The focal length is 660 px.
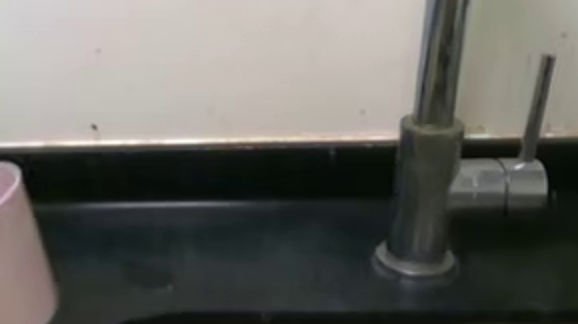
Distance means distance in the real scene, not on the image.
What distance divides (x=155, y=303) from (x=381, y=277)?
0.139 metres

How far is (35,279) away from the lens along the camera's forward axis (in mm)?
312

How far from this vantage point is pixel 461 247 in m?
0.446

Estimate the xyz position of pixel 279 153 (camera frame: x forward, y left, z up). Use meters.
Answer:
(0.482, 0.009, 0.006)

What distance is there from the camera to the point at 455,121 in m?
0.394

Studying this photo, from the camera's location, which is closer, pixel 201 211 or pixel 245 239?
pixel 245 239

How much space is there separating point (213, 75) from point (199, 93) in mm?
17

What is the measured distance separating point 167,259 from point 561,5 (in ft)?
1.058

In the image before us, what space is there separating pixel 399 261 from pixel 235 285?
0.338ft

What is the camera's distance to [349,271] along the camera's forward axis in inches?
16.36

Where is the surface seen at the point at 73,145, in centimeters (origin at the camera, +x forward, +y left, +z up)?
(47.3, 16.1, 1.3)

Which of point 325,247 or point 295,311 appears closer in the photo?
point 295,311

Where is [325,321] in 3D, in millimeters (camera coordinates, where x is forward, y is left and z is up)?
(375, -20, -91)

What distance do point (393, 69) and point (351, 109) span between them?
4.0 centimetres

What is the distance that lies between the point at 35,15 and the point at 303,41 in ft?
0.618

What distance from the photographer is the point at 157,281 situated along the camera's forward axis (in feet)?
1.310

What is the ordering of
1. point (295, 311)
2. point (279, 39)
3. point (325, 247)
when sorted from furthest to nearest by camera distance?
point (279, 39)
point (325, 247)
point (295, 311)

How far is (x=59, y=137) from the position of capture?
477 mm

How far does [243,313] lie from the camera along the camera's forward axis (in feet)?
1.224

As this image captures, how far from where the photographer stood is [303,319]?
374mm

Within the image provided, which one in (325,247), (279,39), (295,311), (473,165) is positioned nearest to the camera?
(295,311)

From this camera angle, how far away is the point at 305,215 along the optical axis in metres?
0.478

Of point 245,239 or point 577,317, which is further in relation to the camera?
point 245,239
